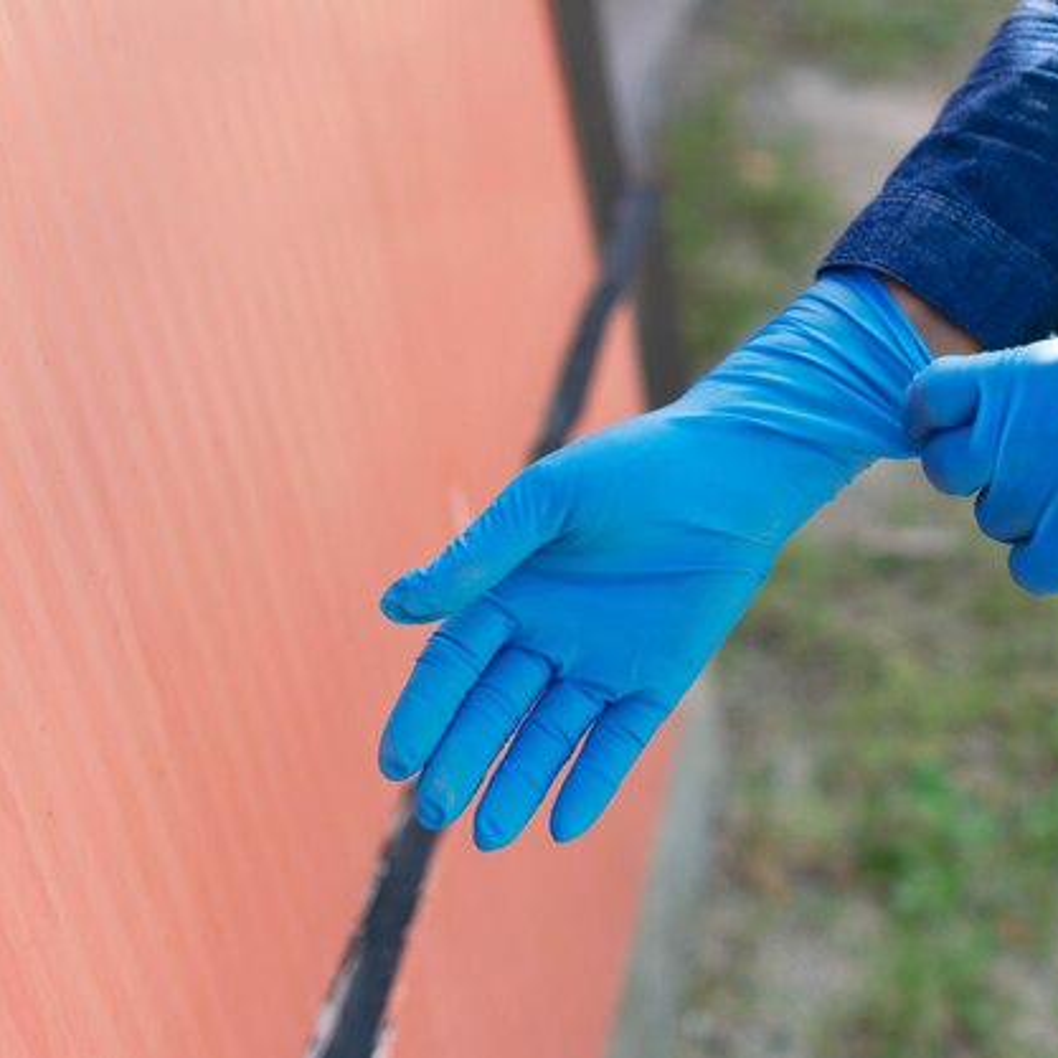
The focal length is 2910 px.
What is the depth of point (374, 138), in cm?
108.5
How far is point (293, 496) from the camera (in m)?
0.997
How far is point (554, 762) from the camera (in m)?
0.896
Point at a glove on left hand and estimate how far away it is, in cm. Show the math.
Location: (635, 561)
Opposite edges: (422, 820), (894, 303)
Apparent span = √((894 - 422)² + (820 - 303)²) = 700 px
True span ≈ 22.0 cm
Depth = focal length × true span / apparent span = 2910 × 22.0 / 700 = 91.5 cm
